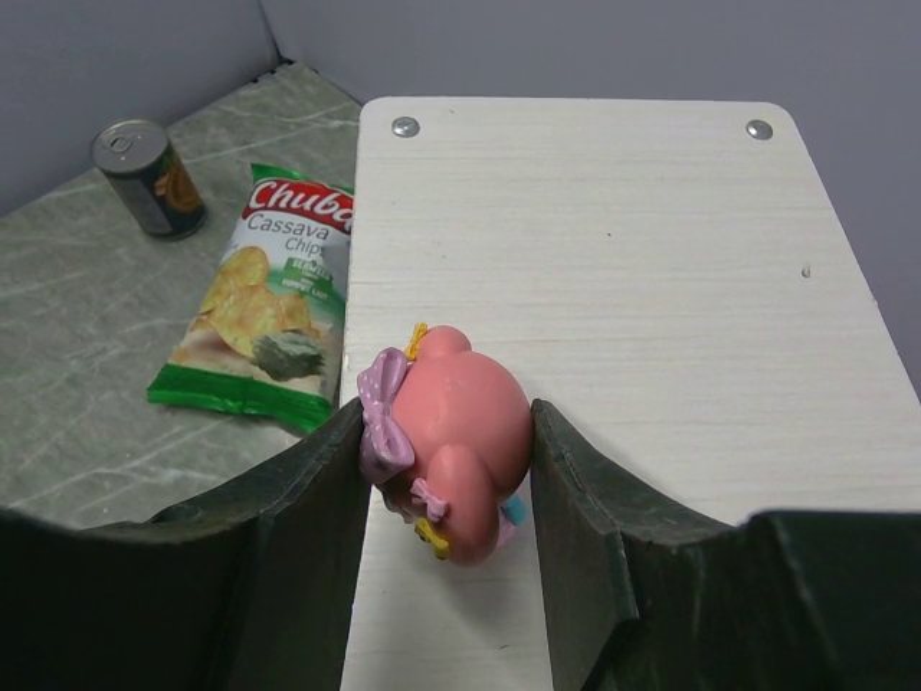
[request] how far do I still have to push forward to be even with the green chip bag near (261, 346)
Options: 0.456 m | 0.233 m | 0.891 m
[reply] 0.233 m
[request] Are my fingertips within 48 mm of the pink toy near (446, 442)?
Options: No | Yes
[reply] Yes
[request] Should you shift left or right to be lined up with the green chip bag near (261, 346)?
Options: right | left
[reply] left
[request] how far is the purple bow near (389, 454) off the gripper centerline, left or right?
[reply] left: 0.012 m
